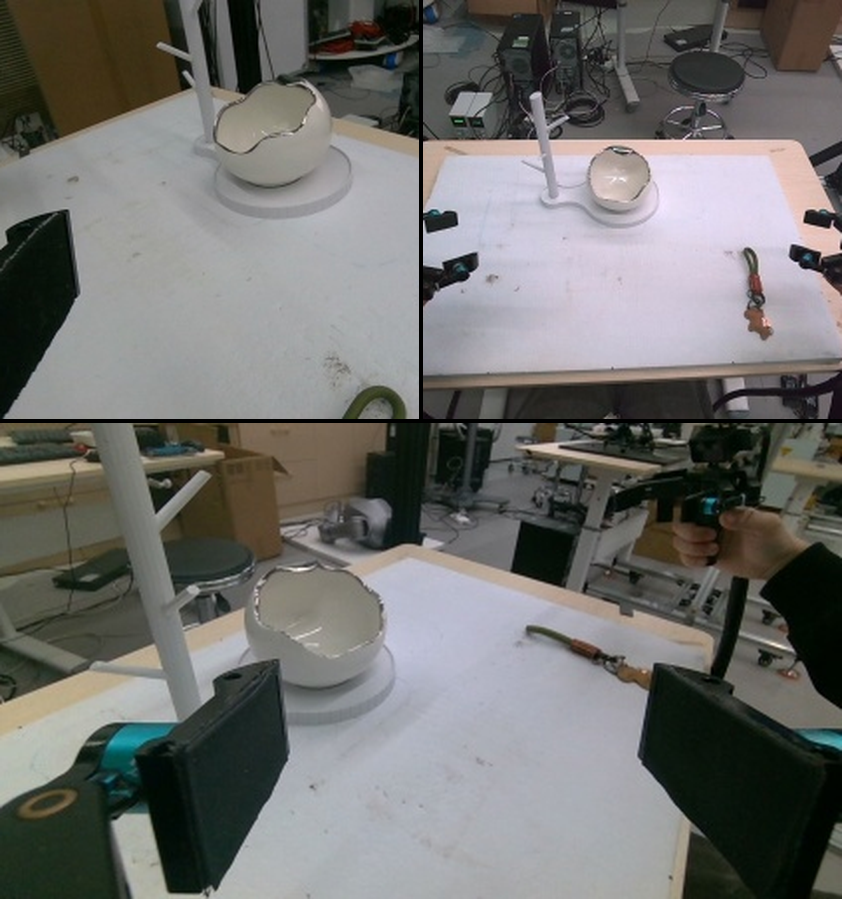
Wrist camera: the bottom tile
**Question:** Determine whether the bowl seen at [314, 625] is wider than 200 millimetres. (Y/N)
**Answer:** N.

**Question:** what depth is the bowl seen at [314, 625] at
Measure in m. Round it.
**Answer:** 0.47 metres.

